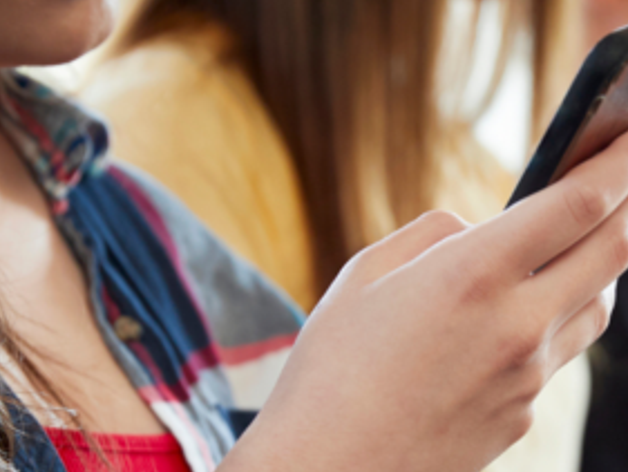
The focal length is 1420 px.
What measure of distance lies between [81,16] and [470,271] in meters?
0.22

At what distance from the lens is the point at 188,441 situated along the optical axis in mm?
668

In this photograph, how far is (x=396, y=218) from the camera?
970 millimetres

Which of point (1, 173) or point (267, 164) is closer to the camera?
point (1, 173)

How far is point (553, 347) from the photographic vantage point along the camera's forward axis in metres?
0.56

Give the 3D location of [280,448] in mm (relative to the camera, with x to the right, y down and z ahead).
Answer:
(-12, 76, 511)

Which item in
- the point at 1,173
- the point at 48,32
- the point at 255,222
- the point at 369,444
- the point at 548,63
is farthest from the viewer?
the point at 548,63

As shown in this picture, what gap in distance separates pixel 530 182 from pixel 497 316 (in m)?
0.07

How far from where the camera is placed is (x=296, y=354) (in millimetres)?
536

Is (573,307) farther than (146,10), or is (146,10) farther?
(146,10)

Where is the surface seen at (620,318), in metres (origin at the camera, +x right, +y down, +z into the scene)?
(0.27, 0.07, 1.23)

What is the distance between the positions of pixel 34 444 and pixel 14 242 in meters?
0.14

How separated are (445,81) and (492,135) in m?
0.20

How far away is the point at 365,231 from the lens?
0.93 meters

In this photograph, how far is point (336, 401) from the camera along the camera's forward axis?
20.1 inches

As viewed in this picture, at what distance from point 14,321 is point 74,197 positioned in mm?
110

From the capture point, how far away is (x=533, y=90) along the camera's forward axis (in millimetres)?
1155

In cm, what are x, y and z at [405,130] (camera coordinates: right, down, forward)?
(6, -7, 98)

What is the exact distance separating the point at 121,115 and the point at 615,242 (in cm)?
47

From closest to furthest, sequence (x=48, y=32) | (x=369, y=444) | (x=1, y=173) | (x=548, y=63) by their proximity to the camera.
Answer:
(x=369, y=444) < (x=48, y=32) < (x=1, y=173) < (x=548, y=63)

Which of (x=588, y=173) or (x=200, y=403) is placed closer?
(x=588, y=173)

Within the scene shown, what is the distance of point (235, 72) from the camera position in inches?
38.3

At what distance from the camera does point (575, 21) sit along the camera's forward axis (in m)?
1.17
